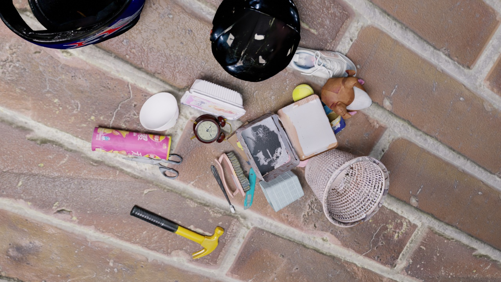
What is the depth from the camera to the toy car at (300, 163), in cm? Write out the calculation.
Opposite edges: (284, 163), (308, 159)
Actual size across the view: about 8.1 cm
Size in the image = sqrt((308 - 284)^2 + (163 - 159)^2) = 24 px
Focal length: about 360 px
Depth = focal length * actual size / size in the image = 360 * 8.1 / 24 = 121.5 cm
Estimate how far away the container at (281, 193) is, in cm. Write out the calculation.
Opposite edges: (265, 197), (299, 181)
Actual size across the view: about 12.1 cm
Size in the image = sqrt((299 - 265)^2 + (197 - 181)^2) = 38 px
Depth = focal length * actual size / size in the image = 360 * 12.1 / 38 = 114.6 cm
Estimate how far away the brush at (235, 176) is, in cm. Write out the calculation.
Opposite edges: (223, 153), (243, 196)
Actual size across the view: about 14.9 cm
Size in the image = sqrt((243 - 223)^2 + (196 - 153)^2) = 47 px
Depth = focal length * actual size / size in the image = 360 * 14.9 / 47 = 114.1 cm
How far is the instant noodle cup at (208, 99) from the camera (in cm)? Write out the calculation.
Opposite edges: (186, 91), (245, 112)
Actual size across the view: about 17.9 cm
Size in the image = sqrt((245 - 186)^2 + (112 - 91)^2) = 63 px
Depth = focal length * actual size / size in the image = 360 * 17.9 / 63 = 102.3 cm
